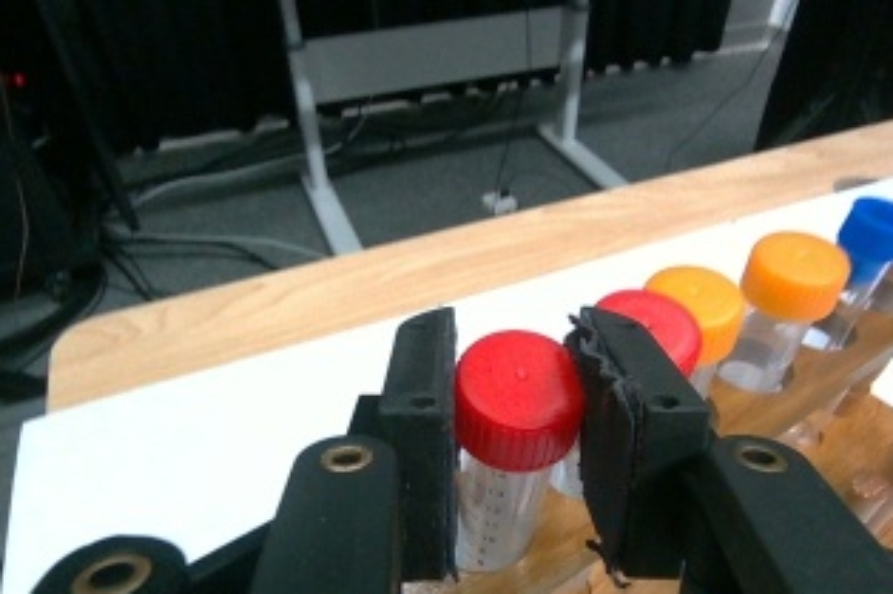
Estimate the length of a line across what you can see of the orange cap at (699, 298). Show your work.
True size ≈ 2.0 cm
Edge pixels: (678, 268), (732, 345)
Apparent size = √((732 − 678)² + (345 − 268)²) = 94 px
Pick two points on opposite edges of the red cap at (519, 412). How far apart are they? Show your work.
True size ≈ 2.1 cm
Edge pixels: (519, 331), (519, 470)
Apparent size = 470 − 331 = 139 px
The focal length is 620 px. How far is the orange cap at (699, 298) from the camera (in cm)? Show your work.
Depth = focal length × true size / apparent size = 620 × 2.0 / 94 = 13.2 cm
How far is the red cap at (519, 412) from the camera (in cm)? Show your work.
Depth = focal length × true size / apparent size = 620 × 2.1 / 139 = 9.4 cm
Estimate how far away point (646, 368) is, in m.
0.080
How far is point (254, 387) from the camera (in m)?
0.287
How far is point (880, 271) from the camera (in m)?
0.164
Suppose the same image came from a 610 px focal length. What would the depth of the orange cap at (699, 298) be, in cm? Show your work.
Depth = focal length × true size / apparent size = 610 × 2.0 / 94 = 13.0 cm
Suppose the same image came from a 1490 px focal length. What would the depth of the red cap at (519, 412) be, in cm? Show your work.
Depth = focal length × true size / apparent size = 1490 × 2.1 / 139 = 22.5 cm
